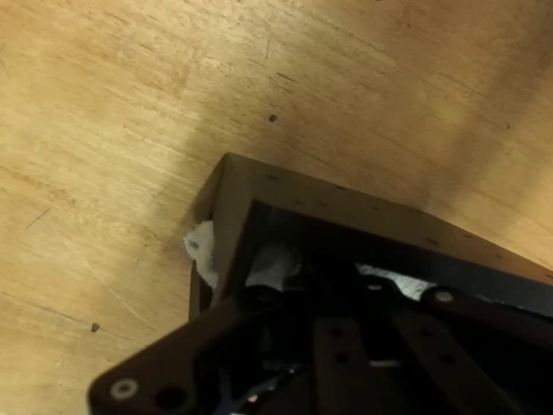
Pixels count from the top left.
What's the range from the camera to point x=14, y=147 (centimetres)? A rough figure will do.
23 cm
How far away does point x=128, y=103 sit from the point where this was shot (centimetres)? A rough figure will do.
23 cm
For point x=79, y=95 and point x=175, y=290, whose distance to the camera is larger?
point x=175, y=290
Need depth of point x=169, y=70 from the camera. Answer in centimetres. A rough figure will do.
23 cm
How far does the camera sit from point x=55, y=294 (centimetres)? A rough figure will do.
25 cm
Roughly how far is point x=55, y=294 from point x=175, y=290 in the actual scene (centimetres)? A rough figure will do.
7 cm
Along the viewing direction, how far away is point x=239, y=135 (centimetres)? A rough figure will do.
25 cm
